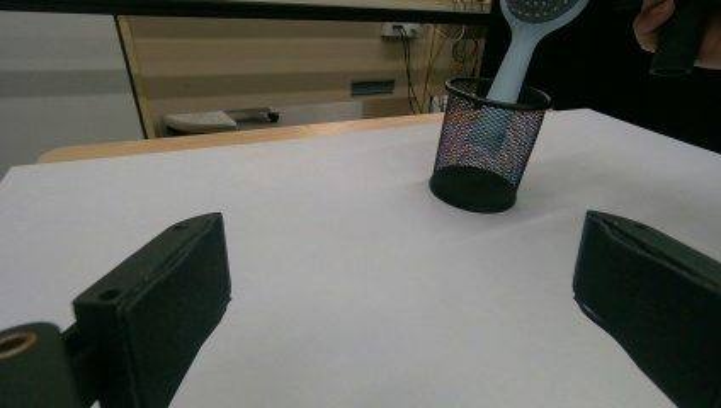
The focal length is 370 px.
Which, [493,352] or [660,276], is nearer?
[660,276]

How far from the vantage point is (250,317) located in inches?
8.21

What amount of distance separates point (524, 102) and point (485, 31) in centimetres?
149.7

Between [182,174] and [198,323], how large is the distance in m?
0.306

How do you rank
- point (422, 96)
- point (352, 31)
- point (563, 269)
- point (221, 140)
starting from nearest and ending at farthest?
point (563, 269) → point (221, 140) → point (352, 31) → point (422, 96)

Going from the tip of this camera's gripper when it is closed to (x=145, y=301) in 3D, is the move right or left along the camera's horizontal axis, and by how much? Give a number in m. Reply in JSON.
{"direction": "left", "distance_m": 0.045}

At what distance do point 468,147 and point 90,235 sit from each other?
11.47 inches

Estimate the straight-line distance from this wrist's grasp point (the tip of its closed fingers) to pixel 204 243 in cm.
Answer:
5.6

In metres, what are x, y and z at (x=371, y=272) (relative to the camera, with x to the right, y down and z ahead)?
(0.008, 0.047, 0.247)

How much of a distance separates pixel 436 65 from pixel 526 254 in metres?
1.499

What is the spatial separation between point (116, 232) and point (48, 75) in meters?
1.160

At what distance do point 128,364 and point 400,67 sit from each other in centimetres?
164.1

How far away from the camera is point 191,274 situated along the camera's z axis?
72 mm

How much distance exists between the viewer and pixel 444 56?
5.266 ft

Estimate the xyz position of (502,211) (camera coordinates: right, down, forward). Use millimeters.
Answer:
(128, 8, 329)

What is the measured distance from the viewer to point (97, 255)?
0.793 ft

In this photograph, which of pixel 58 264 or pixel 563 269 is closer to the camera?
pixel 58 264

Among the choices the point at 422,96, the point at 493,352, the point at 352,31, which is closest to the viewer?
the point at 493,352

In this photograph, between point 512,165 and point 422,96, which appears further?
point 422,96

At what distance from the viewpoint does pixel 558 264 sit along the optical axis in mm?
269

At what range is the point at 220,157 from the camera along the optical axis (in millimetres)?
381

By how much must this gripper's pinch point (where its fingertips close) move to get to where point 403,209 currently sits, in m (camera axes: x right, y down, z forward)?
(0.028, -0.001, 0.207)

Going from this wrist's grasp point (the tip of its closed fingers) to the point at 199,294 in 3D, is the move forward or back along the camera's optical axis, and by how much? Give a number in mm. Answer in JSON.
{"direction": "back", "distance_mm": 38}

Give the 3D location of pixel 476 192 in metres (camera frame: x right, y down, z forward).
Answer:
(0.102, -0.009, 0.318)

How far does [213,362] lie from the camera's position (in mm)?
182

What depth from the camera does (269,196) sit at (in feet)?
1.060

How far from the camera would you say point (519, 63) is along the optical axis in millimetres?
317
